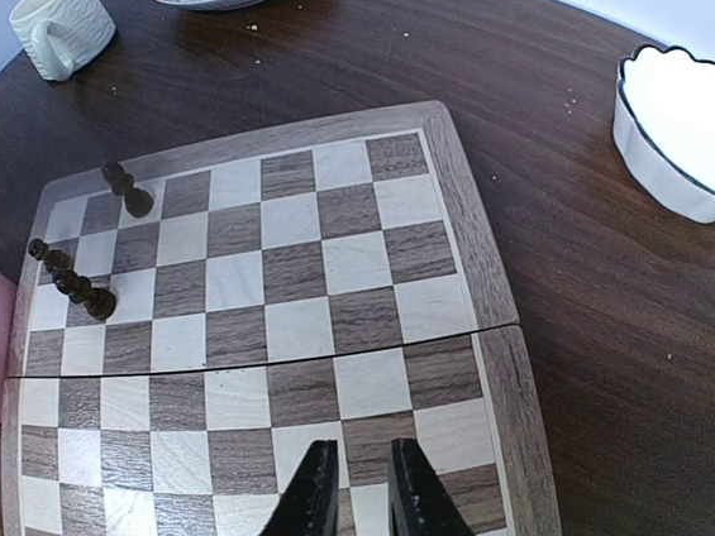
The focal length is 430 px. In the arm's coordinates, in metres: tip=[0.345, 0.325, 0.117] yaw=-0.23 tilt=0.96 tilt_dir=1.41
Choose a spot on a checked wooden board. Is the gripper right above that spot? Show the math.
Checked wooden board: pixel (309, 283)
Going straight down, the gripper lands at: (383, 460)
Gap right in the picture ≈ -0.033 m
Gap up in the picture ≈ 0.082 m
Picture right, in the arm's axes = (cos(yaw), sin(yaw)) = (cos(-0.23), sin(-0.23)) = (0.974, -0.228)
Picture up, in the arm's axes = (-sin(yaw), cos(yaw)) = (0.228, 0.974)
Move = gap right × picture right + gap up × picture up = -0.033 × (0.974, -0.228) + 0.082 × (0.228, 0.974) = (-0.013, 0.087) m
Goal = tip + move = (0.345, 0.325) + (-0.013, 0.087) = (0.332, 0.412) m
Length of the move = √((-0.013)² + 0.087²) = 0.088 m
Lined up (within 0.02 m)? 0.088 ≥ 0.02, so no
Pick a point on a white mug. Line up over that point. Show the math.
White mug: pixel (62, 23)
Going straight down, the gripper lands at: (383, 460)
Gap right in the picture ≈ -0.291 m
Gap up in the picture ≈ 0.336 m
Picture right, in the arm's axes = (cos(yaw), sin(yaw)) = (cos(-0.23), sin(-0.23)) = (0.974, -0.228)
Picture up, in the arm's axes = (-sin(yaw), cos(yaw)) = (0.228, 0.974)
Move = gap right × picture right + gap up × picture up = -0.291 × (0.974, -0.228) + 0.336 × (0.228, 0.974) = (-0.207, 0.394) m
Goal = tip + move = (0.345, 0.325) + (-0.207, 0.394) = (0.138, 0.719) m
Length of the move = √((-0.207)² + 0.394²) = 0.445 m
Already lined up (within 0.02 m)? 0.445 ≥ 0.02, so no
